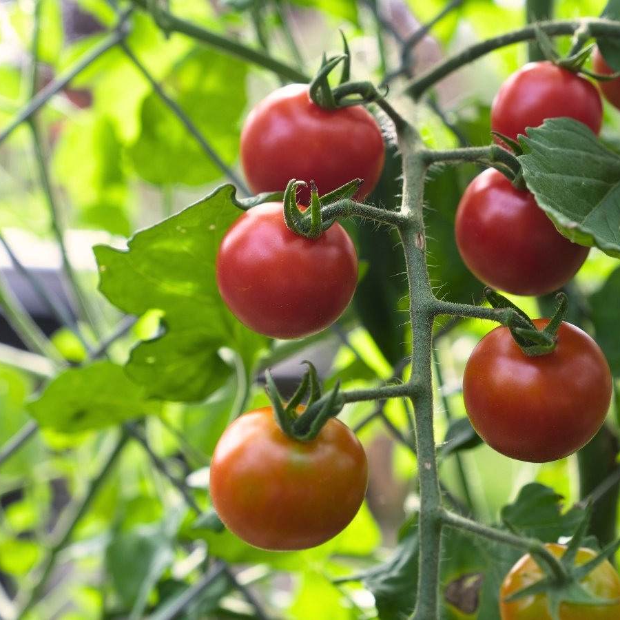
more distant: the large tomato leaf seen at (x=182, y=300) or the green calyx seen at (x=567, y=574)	large tomato leaf
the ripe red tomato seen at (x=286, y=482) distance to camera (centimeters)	24.4
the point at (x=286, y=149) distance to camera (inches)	11.1
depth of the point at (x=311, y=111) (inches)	11.1
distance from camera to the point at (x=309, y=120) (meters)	0.281
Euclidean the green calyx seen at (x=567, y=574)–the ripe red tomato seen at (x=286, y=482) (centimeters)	5.6
